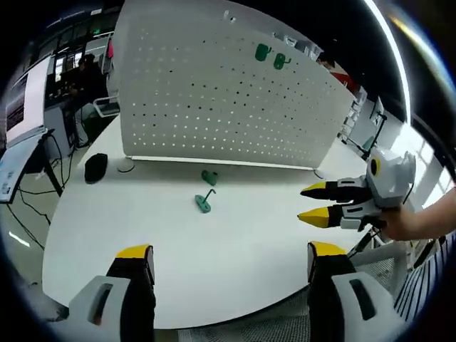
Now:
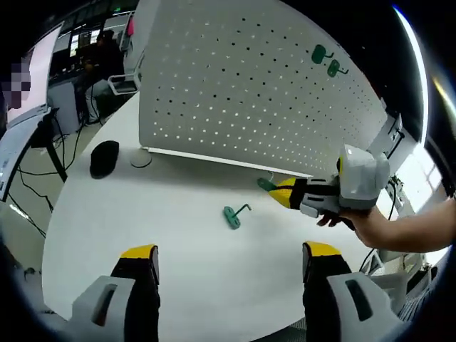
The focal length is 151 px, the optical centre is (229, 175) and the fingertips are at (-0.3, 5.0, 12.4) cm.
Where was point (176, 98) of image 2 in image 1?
[148, 112]
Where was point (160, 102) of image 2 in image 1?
[136, 117]
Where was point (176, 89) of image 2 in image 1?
[147, 104]
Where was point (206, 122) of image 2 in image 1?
[175, 128]
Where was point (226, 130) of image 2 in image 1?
[192, 132]
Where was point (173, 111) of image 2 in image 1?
[147, 122]
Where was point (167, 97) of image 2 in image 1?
[141, 111]
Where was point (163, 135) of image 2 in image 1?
[142, 143]
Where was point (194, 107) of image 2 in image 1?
[164, 117]
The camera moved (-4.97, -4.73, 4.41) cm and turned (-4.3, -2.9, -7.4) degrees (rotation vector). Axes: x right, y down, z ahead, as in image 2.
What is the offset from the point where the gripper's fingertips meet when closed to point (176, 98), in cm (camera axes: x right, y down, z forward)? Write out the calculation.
Same point in image 1: (148, 112)
Lens distortion: too large to triangulate
Depth by eye ≈ 23.6 cm
Right of the camera ≈ -9.6 cm
Down from the camera ≈ -13.9 cm
Offset = (right, down, depth) − fingertips = (-9.6, -13.9, 23.6) − (-0.3, 5.0, 12.4) = (-9.3, -18.9, 11.2) cm
Would closing now pinch that exact spot? no
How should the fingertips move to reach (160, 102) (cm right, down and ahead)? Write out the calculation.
Same point in image 1: (136, 117)
Lens distortion: too large to triangulate
Depth by eye ≈ 23.6 cm
Right of the camera ≈ -12.7 cm
Down from the camera ≈ -13.4 cm
Offset = (right, down, depth) − fingertips = (-12.7, -13.4, 23.6) − (-0.3, 5.0, 12.4) = (-12.4, -18.4, 11.2) cm
Would closing now pinch that exact spot? no
